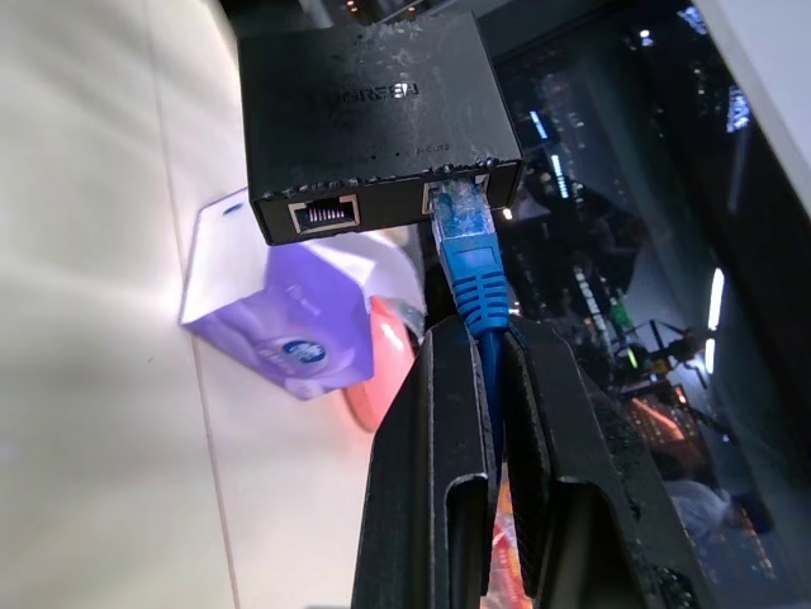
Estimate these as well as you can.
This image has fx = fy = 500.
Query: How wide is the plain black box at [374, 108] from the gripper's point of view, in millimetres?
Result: Approximately 60 millimetres.
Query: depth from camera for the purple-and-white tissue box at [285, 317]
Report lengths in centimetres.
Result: Roughly 31 centimetres.
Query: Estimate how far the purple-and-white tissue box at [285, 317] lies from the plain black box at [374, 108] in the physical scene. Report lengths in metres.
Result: Approximately 0.21 metres.
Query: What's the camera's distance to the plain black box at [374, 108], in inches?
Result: That's 5 inches.
